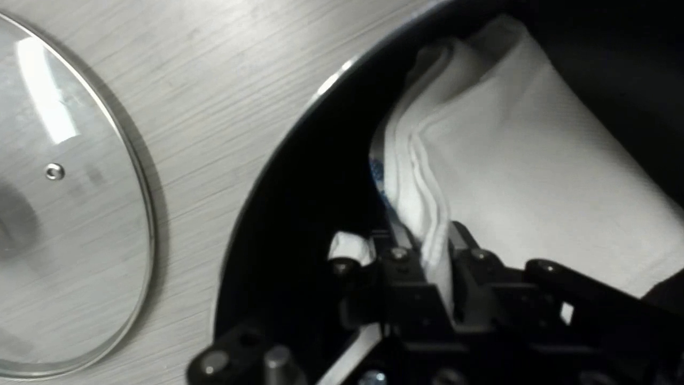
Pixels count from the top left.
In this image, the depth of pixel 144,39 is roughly 205mm.
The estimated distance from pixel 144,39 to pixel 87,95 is 45mm.
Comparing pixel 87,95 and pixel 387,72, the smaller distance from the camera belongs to pixel 387,72.
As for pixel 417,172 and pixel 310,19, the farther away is pixel 310,19.
